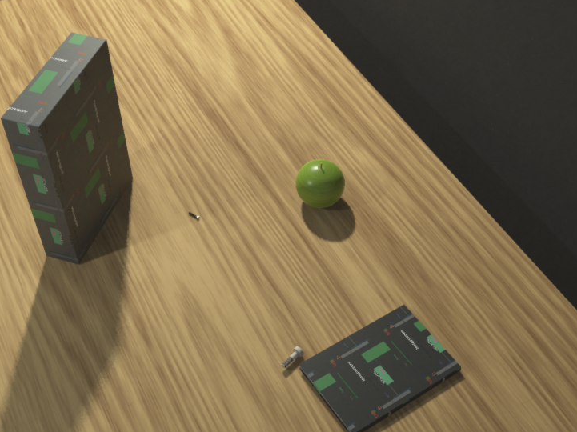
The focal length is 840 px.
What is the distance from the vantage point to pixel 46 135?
1107mm

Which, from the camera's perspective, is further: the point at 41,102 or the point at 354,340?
the point at 354,340

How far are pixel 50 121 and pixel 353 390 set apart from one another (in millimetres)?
543

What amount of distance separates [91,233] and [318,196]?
1.189 ft

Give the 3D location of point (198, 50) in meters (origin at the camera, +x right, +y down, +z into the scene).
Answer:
(-0.179, -0.329, 1.659)

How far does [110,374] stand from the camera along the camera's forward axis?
3.831 ft

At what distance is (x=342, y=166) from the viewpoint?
1444mm

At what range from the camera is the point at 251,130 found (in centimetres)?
150.3

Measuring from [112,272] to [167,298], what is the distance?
0.10 metres

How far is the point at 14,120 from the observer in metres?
1.09

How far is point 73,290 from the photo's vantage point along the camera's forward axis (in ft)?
4.14

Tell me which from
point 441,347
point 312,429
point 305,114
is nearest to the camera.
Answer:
point 312,429

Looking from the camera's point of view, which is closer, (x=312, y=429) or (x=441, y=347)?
(x=312, y=429)

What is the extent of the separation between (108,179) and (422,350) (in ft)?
1.82

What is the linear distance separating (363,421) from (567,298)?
1.780 feet

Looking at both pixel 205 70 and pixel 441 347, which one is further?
pixel 205 70

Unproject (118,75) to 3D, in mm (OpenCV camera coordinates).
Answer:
(-325, -269, 1604)

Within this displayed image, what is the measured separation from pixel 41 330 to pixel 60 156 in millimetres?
260

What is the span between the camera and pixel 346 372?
1.16 m

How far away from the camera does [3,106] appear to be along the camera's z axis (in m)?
1.54

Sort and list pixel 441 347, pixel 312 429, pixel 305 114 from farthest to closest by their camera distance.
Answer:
1. pixel 305 114
2. pixel 441 347
3. pixel 312 429

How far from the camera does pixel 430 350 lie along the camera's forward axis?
1184mm

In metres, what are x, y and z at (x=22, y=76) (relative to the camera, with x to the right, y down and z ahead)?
(-0.509, -0.266, 1.600)
